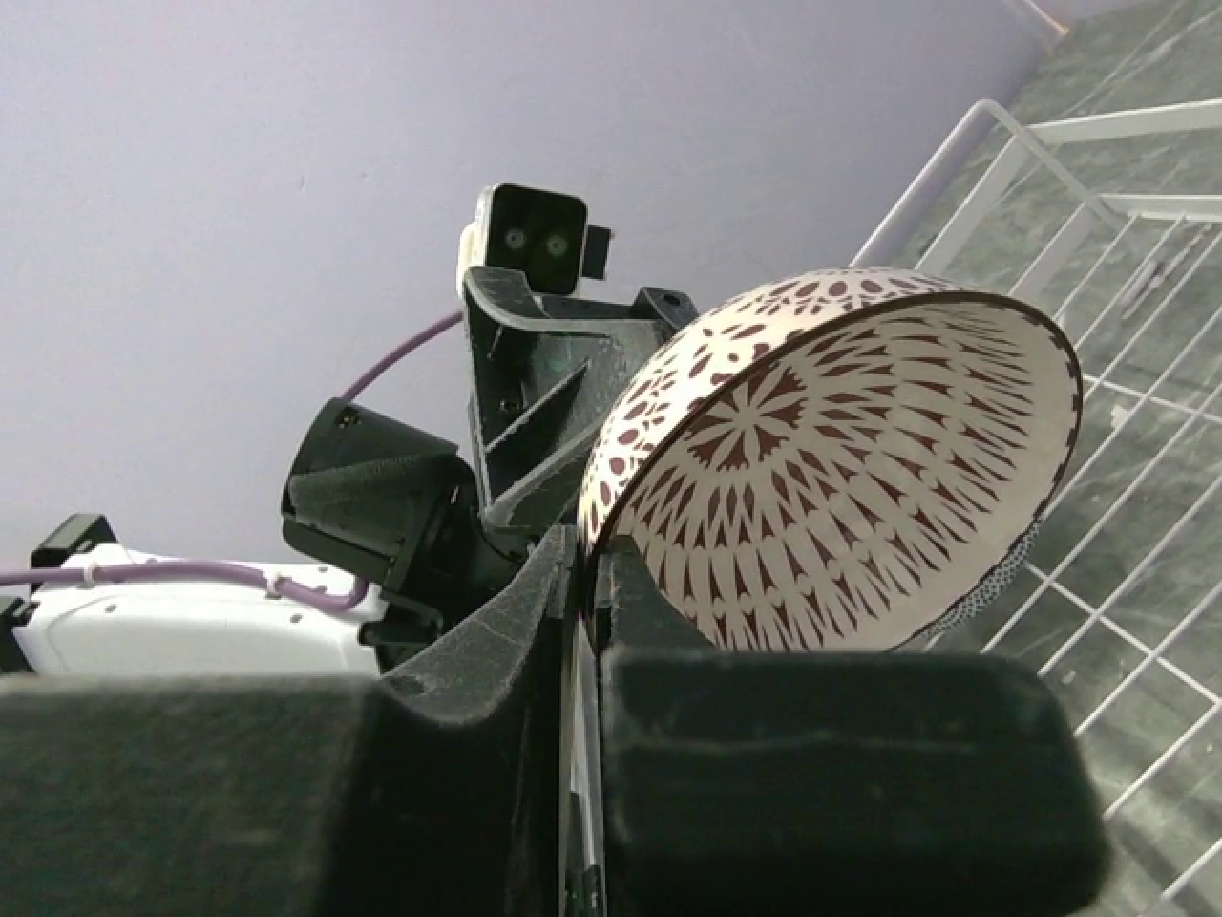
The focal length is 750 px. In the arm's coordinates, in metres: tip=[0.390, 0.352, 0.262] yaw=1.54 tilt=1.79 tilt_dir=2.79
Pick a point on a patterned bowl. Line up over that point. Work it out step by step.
Patterned bowl: at (829, 469)
Going straight down, the gripper lands: right of the picture
Error right in the picture ≈ 0.023 m, ignoring height (the point only appears left of the landing spot because of the viewpoint)
Error up in the picture ≈ 0.050 m
Picture right, in the arm's axes = (cos(yaw), sin(yaw)) = (cos(1.54), sin(1.54)) = (0.031, 1.000)
Picture up, in the arm's axes = (-sin(yaw), cos(yaw)) = (-1.000, 0.031)
Move = error right × picture right + error up × picture up = 0.023 × (0.031, 1.000) + 0.050 × (-1.000, 0.031) = (-0.049, 0.025) m
Goal = tip + move = (0.390, 0.352) + (-0.049, 0.025) = (0.341, 0.377) m
Length of the move = √((-0.049)² + 0.025²) = 0.055 m
Lined up to begin with (within 0.02 m)? 0.055 ≥ 0.02, so no
